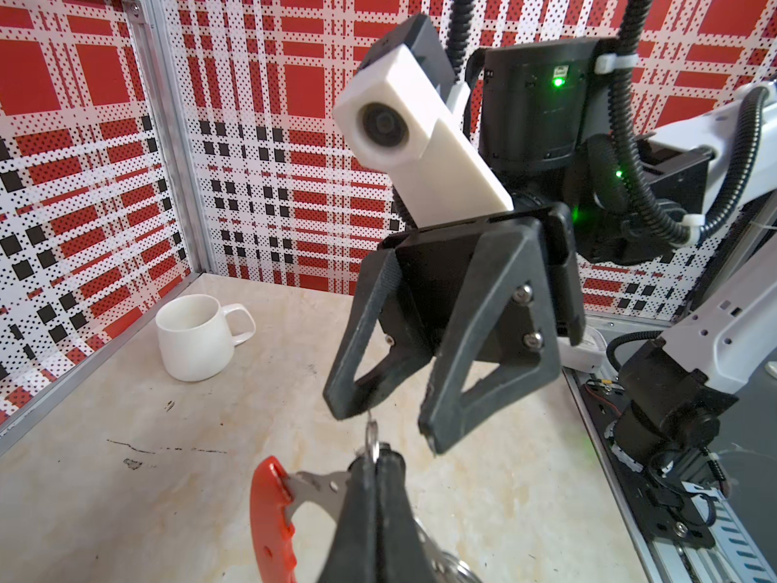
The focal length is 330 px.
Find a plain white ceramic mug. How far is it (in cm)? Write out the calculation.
Location: (193, 336)
Edge pixels: (201, 294), (213, 376)
Span in pixels = sqrt((213 - 201)^2 + (376 - 294)^2) = 83 px
Actual span ≈ 11.3 cm
Distance from the camera = focal length * actual span / span in pixels = 330 * 11.3 / 83 = 44.9 cm
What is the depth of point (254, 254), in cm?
73.2
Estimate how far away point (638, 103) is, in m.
0.497
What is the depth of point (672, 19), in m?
0.445
